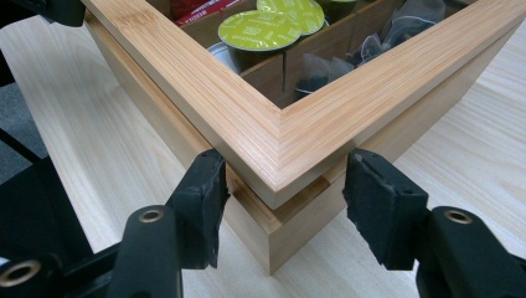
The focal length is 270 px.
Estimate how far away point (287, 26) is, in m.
0.17
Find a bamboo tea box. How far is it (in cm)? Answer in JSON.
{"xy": [283, 138], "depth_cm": 7.9}
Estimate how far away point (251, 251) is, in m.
0.16
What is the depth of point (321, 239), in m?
0.17
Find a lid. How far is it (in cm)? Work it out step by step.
Location: (256, 31)
Edge pixels: (218, 30), (299, 30)
Span in the image = 299 - 218 = 81 px
Real span ≈ 5.1 cm
Depth = focal length · real span / span in the image = 270 · 5.1 / 81 = 17.0 cm
